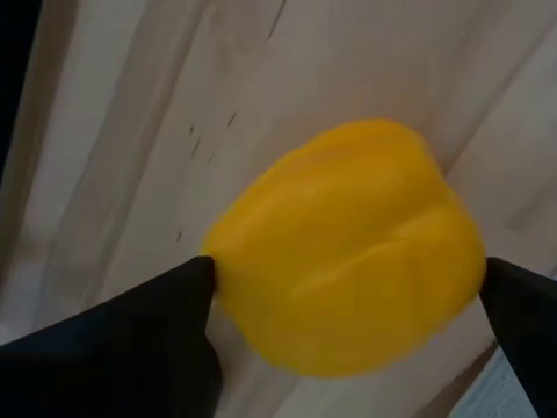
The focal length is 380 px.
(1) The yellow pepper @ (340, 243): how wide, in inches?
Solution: Somewhere near 2.9in.
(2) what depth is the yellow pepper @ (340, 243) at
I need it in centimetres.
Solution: Looks like 9.6cm.
